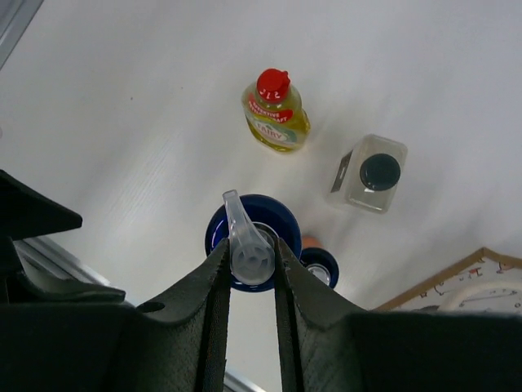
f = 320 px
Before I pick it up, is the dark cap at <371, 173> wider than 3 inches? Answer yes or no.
No
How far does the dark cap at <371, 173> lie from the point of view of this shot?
29.9 centimetres or so.
